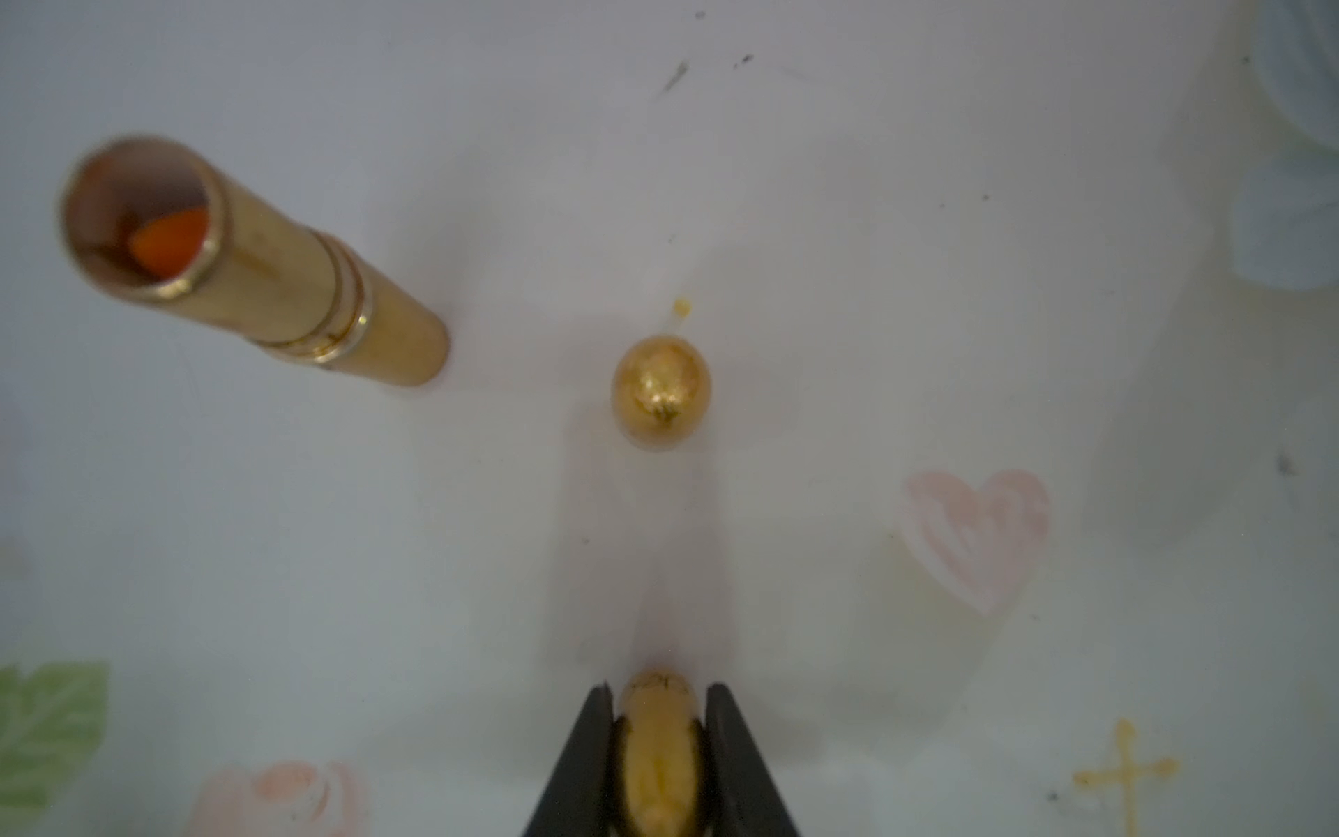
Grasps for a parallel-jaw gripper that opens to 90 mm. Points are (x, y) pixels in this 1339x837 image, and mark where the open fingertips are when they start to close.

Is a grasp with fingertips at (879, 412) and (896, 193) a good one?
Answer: No

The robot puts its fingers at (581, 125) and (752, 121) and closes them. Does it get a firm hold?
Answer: No

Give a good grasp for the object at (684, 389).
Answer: [[573, 400], [742, 402]]

